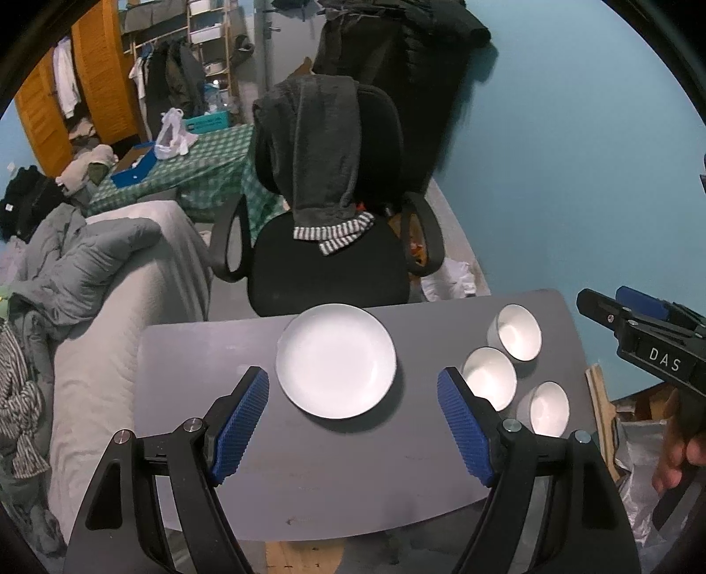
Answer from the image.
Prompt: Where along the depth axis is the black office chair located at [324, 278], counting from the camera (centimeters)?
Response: 75.6 cm

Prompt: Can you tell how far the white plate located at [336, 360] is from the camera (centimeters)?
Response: 41.6 cm

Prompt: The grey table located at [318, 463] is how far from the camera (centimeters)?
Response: 34.6 cm

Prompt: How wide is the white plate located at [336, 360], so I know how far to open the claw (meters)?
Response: 0.177 m

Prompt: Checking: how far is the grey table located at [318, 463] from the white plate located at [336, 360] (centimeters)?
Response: 16.5 cm

